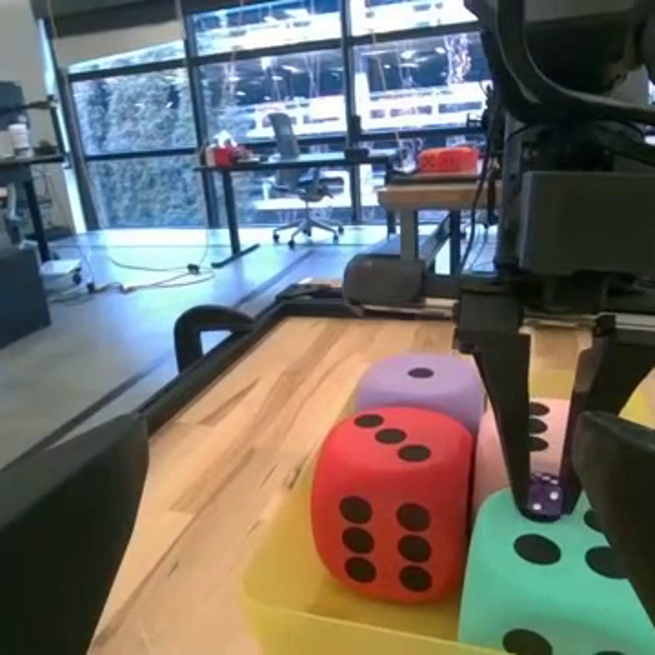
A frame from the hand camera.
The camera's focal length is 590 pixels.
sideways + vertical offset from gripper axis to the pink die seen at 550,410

Aligning the claw with the pink die seen at 550,410 in the gripper's own frame takes 0.12 m to the right and 0.10 m down.

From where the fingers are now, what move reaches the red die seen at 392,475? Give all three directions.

Looks like 0.03 m to the right, 0.11 m down and 0.15 m forward.

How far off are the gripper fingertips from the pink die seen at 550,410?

Roughly 0.25 m.

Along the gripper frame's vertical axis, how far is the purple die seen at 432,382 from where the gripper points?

For the arm to point straight at the purple die seen at 432,382, its up/down shift in the gripper's frame is 0.10 m down.

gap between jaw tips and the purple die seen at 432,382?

About 0.28 m from the purple die seen at 432,382.

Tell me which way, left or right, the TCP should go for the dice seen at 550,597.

Right, I think.

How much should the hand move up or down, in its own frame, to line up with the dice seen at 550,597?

Estimate: 0.10 m down.

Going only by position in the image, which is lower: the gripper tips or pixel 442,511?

In the image, pixel 442,511 appears lower than the gripper tips.

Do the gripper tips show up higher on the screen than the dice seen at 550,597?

Yes.

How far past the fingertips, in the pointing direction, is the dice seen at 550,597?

Around 0.07 m forward.

